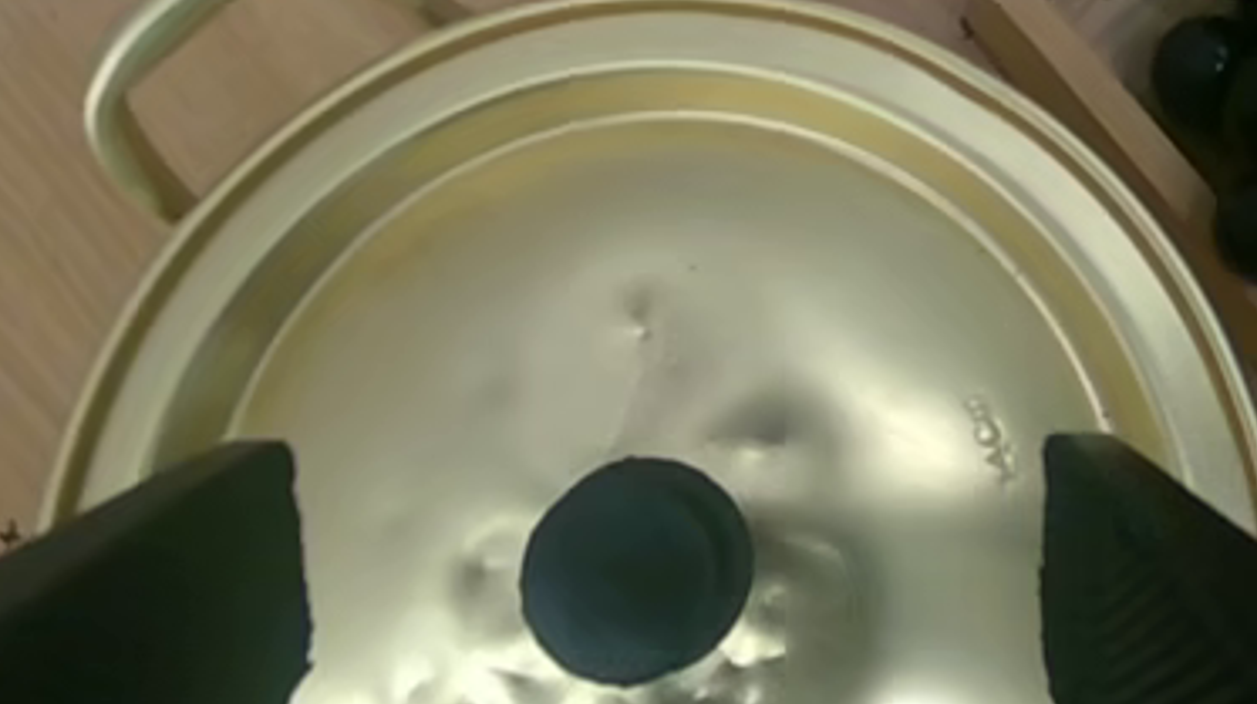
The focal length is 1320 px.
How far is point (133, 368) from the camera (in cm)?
18.8
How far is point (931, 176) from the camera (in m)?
0.194
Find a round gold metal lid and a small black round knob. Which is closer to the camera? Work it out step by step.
Round gold metal lid: pixel (753, 240), depth ≈ 19.2 cm
Small black round knob: pixel (638, 567), depth ≈ 15.3 cm
Compare the depths: 15.3 < 19.2
Closer: small black round knob
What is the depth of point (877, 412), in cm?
18.3
